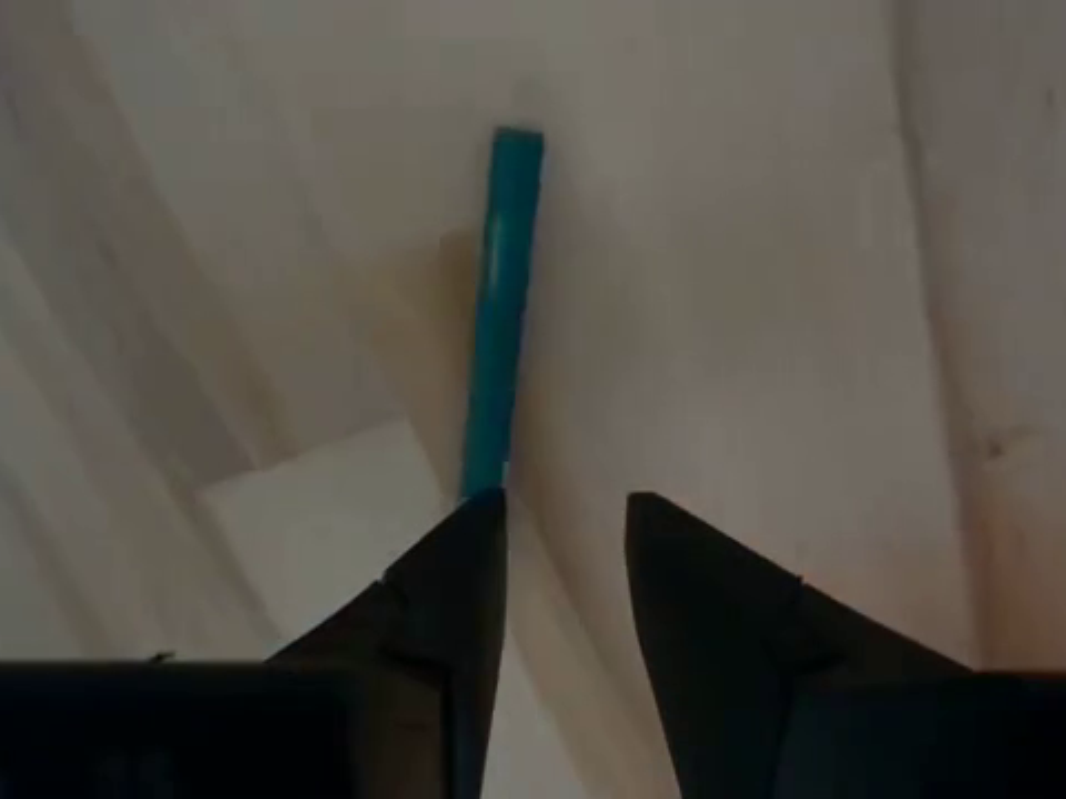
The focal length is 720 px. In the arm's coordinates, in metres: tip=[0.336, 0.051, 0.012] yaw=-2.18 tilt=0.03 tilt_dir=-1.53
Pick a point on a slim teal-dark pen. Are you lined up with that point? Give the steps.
Slim teal-dark pen: at (505, 311)
Where the gripper would land: (567, 465)
Error right in the picture ≈ -0.011 m
Error up in the picture ≈ 0.030 m
Picture right, in the arm's axes = (cos(yaw), sin(yaw)) = (cos(-2.18), sin(-2.18)) = (-0.572, -0.820)
Picture up, in the arm's axes = (-sin(yaw), cos(yaw)) = (0.820, -0.572)
Move = error right × picture right + error up × picture up = -0.011 × (-0.572, -0.820) + 0.030 × (0.820, -0.572) = (0.031, -0.008) m
Goal = tip + move = (0.336, 0.051) + (0.031, -0.008) = (0.367, 0.043) m
Distance to move = √(0.031² + (-0.008)²) = 0.032 m
Lined up (within 0.02 m)? 0.032 ≥ 0.02, so no
